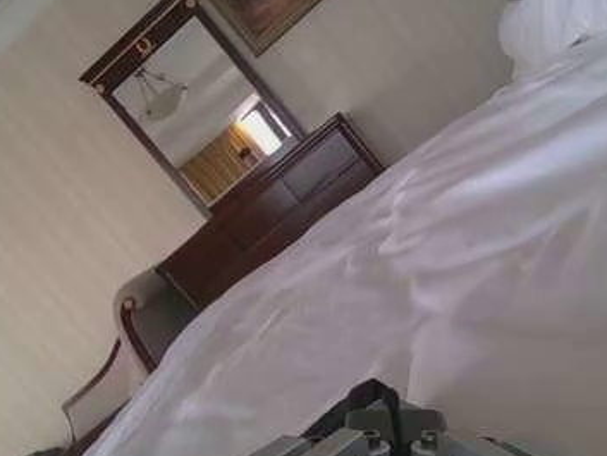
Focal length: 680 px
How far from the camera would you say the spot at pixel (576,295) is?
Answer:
26.4 centimetres.
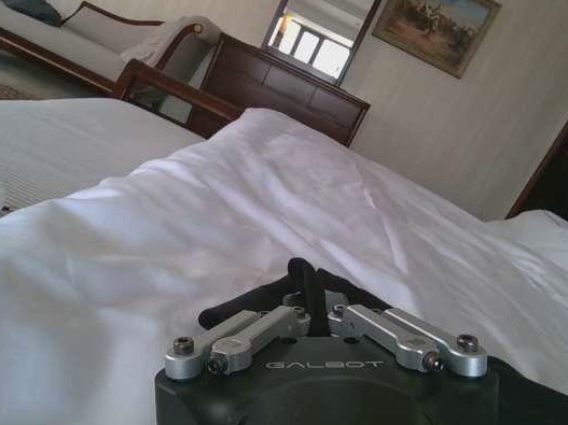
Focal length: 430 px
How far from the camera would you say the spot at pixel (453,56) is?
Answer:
330.6 centimetres.
